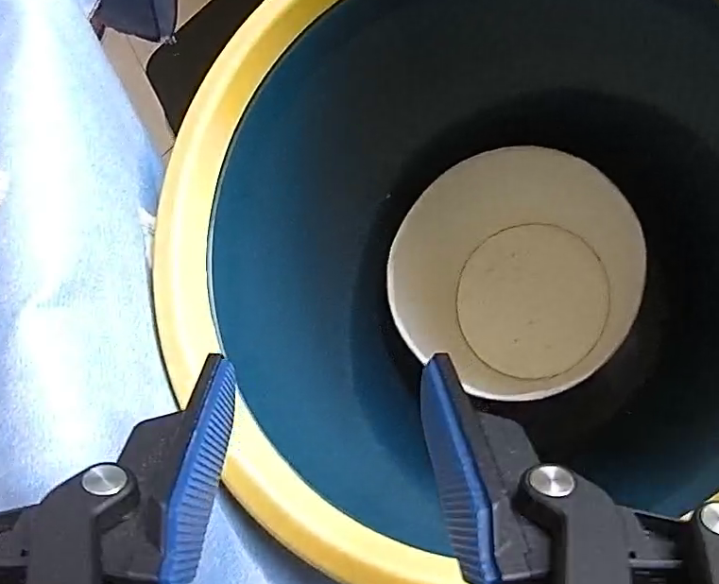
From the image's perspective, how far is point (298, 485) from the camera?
164 millimetres

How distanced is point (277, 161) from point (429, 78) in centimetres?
7.5

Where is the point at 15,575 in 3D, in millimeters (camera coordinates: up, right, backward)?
(-41, -47, -64)

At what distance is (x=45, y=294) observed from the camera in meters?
0.150

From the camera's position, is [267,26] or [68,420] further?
[267,26]

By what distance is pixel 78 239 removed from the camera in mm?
164

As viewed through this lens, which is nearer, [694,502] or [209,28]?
[694,502]

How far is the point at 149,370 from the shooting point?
6.75 inches

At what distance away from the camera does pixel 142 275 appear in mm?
188

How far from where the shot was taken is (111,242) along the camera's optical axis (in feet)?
0.582

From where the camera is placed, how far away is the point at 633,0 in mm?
172

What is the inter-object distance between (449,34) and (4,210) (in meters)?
0.179

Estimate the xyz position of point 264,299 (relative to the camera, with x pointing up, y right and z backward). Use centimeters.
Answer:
(-0.3, -3.7, -22.4)

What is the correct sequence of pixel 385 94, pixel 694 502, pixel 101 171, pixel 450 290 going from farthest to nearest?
1. pixel 450 290
2. pixel 385 94
3. pixel 101 171
4. pixel 694 502

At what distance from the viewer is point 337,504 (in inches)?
6.60

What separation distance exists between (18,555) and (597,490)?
0.082m

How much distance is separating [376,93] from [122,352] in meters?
0.147

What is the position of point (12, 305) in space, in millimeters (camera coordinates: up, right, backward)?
(-6, -101, -149)

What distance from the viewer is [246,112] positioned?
204 millimetres

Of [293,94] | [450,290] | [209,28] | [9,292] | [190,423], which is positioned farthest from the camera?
[209,28]

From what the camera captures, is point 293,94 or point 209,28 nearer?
point 293,94

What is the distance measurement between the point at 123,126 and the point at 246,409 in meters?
0.128
